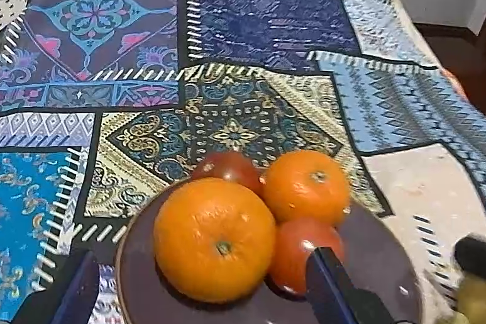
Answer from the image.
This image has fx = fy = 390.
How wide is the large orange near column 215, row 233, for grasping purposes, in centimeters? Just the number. 6.5
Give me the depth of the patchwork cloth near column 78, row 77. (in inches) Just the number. 14.2
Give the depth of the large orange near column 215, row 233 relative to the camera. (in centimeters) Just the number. 18.9
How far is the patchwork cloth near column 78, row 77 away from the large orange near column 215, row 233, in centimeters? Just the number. 24.2
